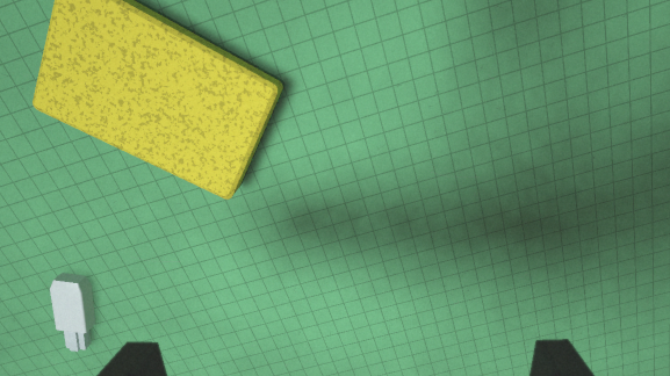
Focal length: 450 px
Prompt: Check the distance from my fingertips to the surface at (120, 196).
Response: roughly 18.6 centimetres

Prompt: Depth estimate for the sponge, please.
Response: roughly 20.0 centimetres

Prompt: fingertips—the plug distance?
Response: roughly 21.5 centimetres

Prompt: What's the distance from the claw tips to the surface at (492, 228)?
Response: roughly 15.8 centimetres

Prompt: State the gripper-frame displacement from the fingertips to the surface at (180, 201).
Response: left by 10.1 centimetres; up by 0.4 centimetres; forward by 13.1 centimetres

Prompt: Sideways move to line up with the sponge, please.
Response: left by 9.2 centimetres

